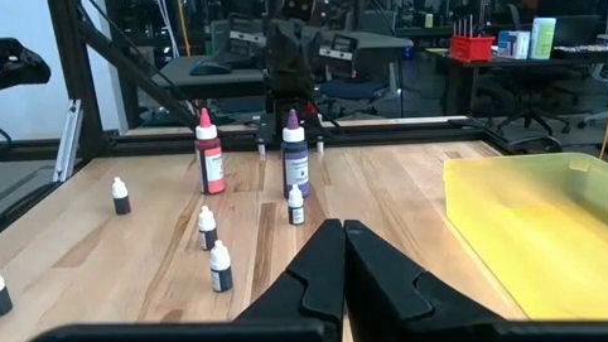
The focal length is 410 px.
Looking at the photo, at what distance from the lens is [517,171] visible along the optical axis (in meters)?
0.504

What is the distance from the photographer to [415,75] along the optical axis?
3.087 meters

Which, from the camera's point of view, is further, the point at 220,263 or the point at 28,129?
the point at 28,129

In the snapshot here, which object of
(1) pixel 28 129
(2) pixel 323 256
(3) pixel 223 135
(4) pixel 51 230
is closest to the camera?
(2) pixel 323 256

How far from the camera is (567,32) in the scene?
2.388m

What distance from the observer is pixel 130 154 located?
0.730 meters

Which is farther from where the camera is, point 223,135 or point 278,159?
point 223,135

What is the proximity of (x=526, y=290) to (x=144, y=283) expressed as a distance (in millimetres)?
329

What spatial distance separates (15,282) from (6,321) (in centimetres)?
5.9

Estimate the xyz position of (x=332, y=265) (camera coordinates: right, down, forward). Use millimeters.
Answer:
(5, 18, 78)

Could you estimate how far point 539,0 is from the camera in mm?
2948

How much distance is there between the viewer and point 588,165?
49.1cm

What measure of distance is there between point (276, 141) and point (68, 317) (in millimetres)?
438

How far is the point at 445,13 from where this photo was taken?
3411mm

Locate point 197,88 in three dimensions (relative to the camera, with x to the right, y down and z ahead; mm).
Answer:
(-283, -218, 1100)

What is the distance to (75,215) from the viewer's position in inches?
20.04

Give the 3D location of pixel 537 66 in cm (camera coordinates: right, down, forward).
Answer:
(130.6, -58.5, 228.4)

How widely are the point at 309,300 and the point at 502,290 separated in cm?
34.0

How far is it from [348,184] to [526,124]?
122.52 inches

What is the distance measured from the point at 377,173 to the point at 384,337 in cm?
54.2

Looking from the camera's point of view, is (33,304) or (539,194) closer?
(33,304)

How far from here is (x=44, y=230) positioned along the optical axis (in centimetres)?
47.3

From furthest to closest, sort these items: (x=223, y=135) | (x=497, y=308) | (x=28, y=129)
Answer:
1. (x=28, y=129)
2. (x=223, y=135)
3. (x=497, y=308)
